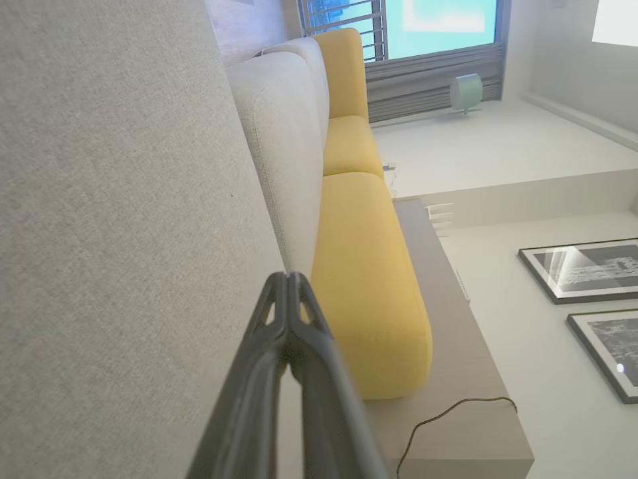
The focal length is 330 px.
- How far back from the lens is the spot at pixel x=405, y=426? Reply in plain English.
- Maybe 0.92 meters.
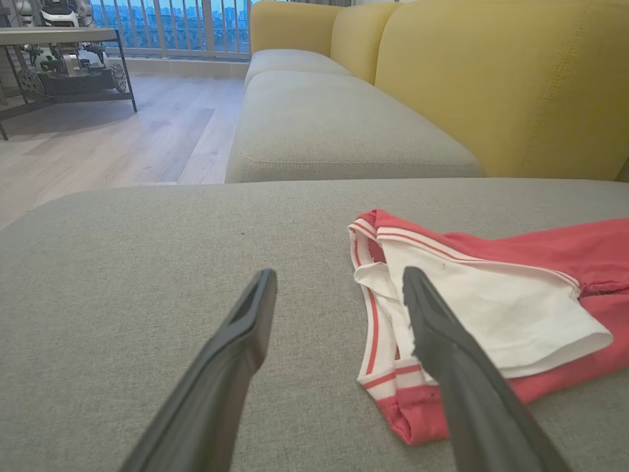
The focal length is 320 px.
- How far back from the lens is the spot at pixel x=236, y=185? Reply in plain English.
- Maybe 0.45 meters.
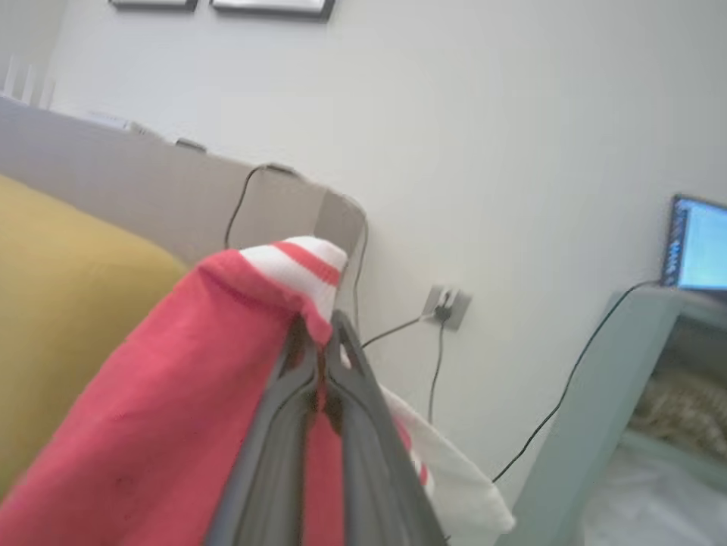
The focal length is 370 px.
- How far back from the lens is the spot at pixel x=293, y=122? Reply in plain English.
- Maybe 1.04 meters.
